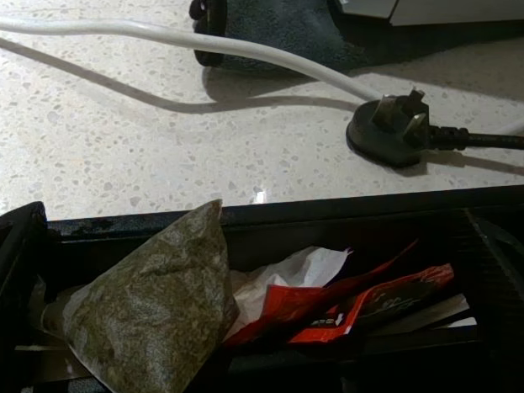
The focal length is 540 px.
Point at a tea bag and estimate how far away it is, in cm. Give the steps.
Pixel: (150, 316)
Edge pixels: (93, 375), (227, 250)
Size in pixels = √((227 − 93)² + (375 − 250)²) = 183 px
True size ≈ 4.0 cm
Depth = focal length × true size / size in pixels = 540 × 4.0 / 183 = 11.8 cm
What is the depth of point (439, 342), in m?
0.135
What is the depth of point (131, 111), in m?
0.272
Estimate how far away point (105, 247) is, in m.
0.134
